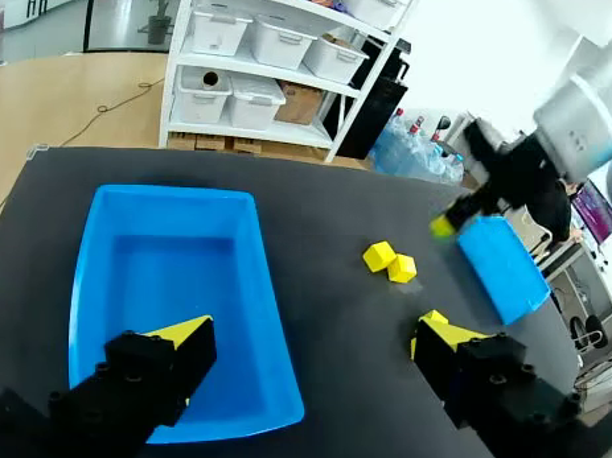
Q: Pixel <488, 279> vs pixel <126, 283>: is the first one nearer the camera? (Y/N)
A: N
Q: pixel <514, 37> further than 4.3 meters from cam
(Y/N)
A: N
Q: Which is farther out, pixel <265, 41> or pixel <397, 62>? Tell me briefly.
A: Seen from the camera, of pixel <265, 41> and pixel <397, 62> the further one is pixel <397, 62>.
